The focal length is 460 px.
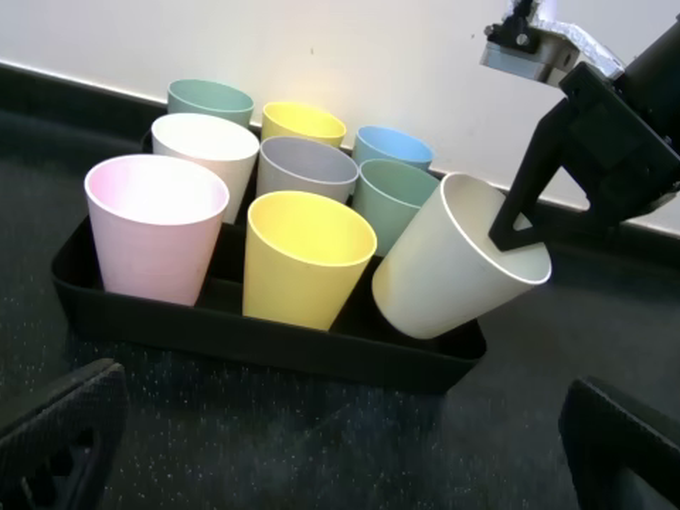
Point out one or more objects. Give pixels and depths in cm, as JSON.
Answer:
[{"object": "pale wall", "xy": [162, 44], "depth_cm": 52.2}]

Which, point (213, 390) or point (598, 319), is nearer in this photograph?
point (213, 390)

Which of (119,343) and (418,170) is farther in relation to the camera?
(418,170)

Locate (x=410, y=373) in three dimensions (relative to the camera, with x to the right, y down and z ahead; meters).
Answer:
(0.048, 0.081, 0.315)

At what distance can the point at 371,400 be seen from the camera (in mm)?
316

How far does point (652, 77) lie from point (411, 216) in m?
0.190

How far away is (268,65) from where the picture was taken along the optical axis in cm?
54.1

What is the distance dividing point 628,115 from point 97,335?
306 millimetres

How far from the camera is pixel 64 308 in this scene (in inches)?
10.68

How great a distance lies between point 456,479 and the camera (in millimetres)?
284

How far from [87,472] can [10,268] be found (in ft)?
0.959

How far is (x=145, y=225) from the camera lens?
236 mm

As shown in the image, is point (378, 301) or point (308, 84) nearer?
point (378, 301)

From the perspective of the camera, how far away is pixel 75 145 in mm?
489

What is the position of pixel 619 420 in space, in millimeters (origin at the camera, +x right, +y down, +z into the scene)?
(44, 26, 74)

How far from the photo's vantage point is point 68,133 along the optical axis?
0.506 meters

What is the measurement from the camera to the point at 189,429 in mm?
256

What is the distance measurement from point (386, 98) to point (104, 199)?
39.5 centimetres
